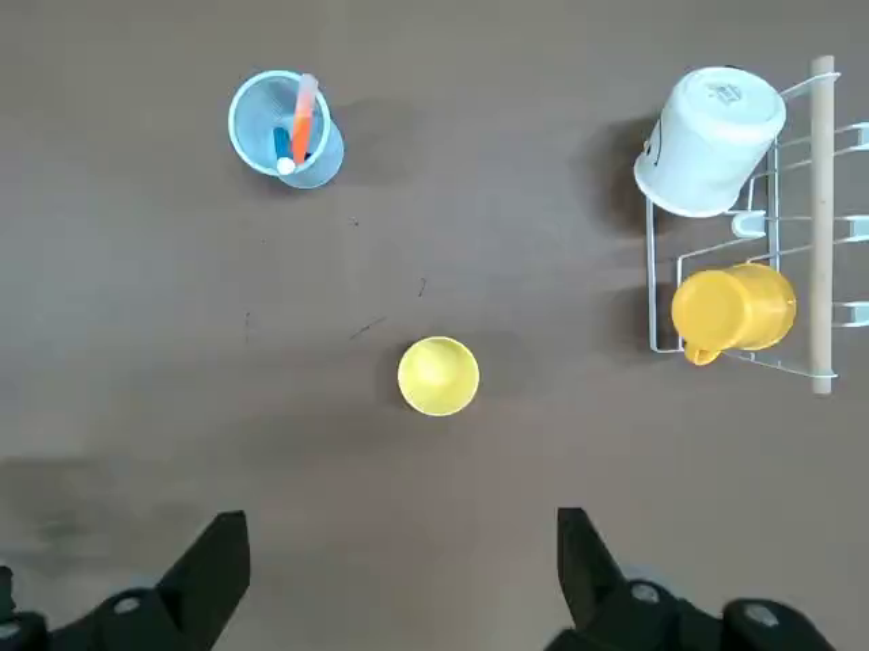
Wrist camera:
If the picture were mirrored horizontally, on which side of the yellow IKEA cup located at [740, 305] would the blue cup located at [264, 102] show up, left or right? right
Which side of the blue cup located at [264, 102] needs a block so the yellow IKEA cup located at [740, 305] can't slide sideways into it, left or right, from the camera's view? right
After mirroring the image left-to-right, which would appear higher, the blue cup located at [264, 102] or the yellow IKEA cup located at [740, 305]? the blue cup
